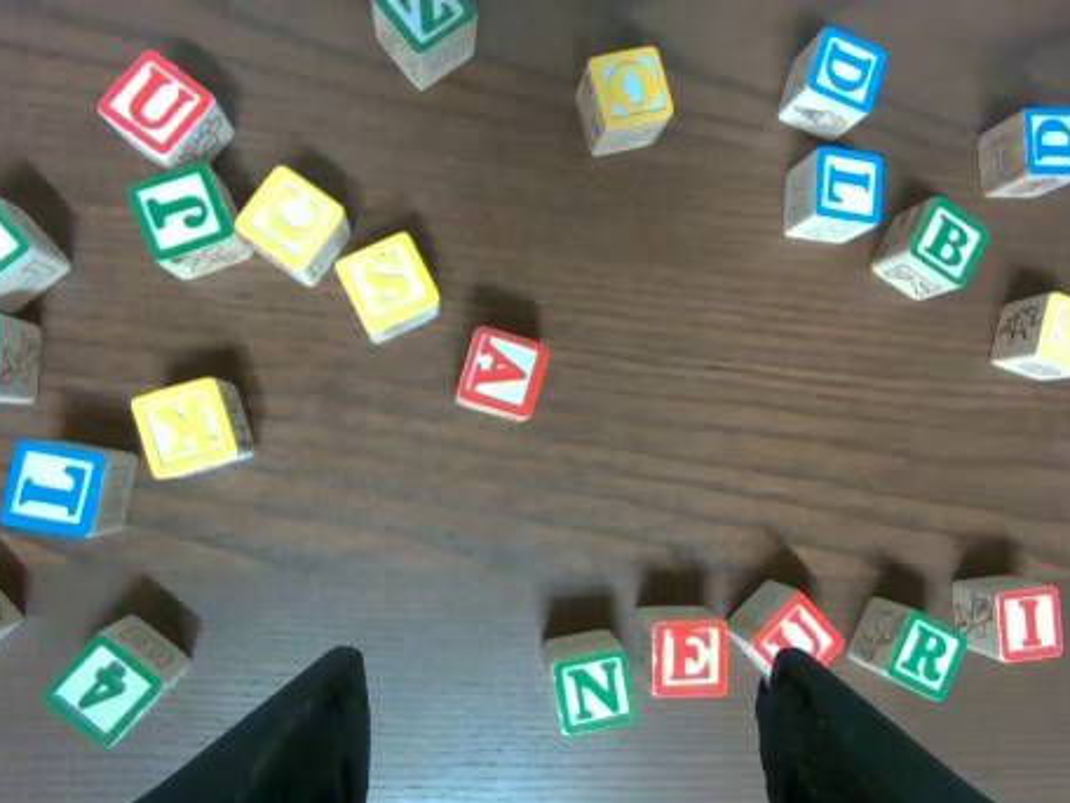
From the image, the width of the red-rimmed cube at (498, 376) is estimated at 3.0 cm.
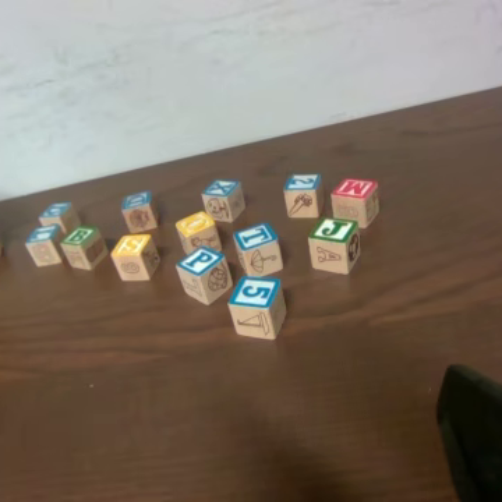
From the image, the width of the block at (255, 300) is estimated at 3.9 cm.
